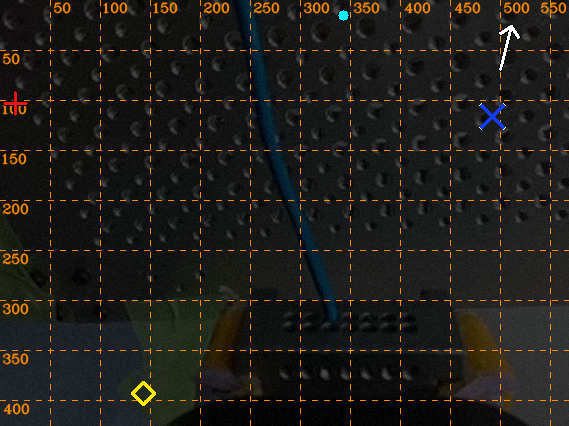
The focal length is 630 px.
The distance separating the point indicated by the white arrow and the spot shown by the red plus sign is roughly 241 millimeters.
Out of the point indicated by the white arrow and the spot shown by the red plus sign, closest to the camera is the point indicated by the white arrow.
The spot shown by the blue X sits 293 millimeters from the camera.
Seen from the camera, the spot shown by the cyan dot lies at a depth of 277 millimeters.
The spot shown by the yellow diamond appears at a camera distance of 391 millimeters.
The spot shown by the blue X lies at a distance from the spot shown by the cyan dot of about 84 millimeters.
